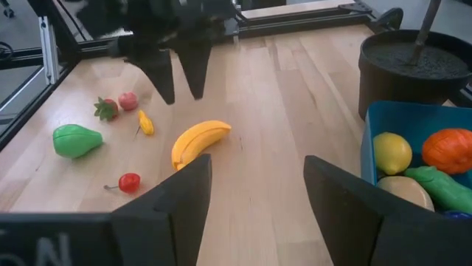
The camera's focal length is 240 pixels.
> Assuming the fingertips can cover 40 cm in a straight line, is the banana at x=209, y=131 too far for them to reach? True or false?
false
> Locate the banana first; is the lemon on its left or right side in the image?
right
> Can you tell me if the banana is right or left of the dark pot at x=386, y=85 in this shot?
left
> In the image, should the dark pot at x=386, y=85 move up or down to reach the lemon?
down
